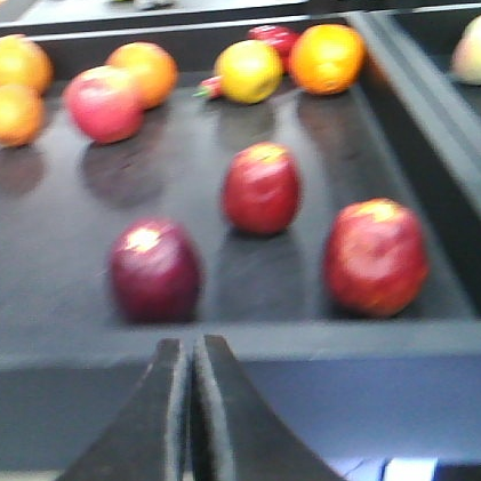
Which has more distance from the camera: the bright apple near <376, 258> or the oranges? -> The oranges is further away.
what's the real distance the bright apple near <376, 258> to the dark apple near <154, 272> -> About 6.2 inches.
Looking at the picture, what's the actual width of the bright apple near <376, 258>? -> Roughly 3.0 inches.
